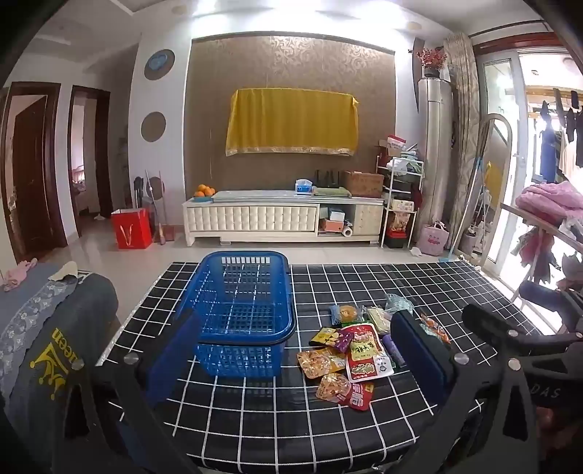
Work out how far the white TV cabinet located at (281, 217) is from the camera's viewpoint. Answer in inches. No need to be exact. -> 71 in
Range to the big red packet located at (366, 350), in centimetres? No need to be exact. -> 36 cm
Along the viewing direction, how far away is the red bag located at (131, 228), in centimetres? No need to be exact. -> 162 cm
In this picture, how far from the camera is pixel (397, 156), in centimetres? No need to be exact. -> 173 cm
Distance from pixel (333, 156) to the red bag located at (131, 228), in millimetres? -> 1992 mm
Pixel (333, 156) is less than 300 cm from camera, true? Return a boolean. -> true
